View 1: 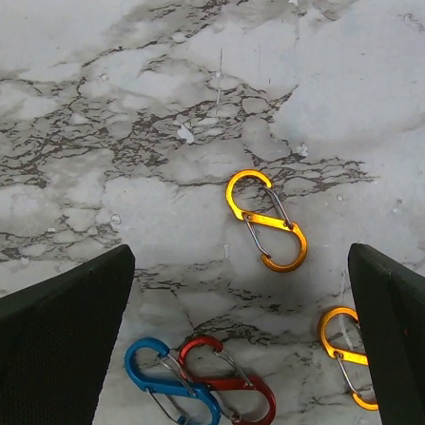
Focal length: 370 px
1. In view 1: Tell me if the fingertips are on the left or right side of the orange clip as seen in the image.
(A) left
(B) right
(A)
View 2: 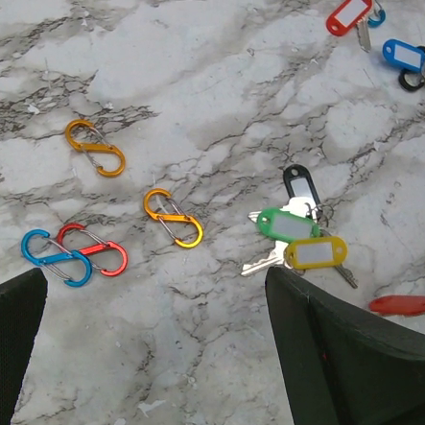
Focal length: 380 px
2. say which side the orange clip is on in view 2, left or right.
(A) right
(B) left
(B)
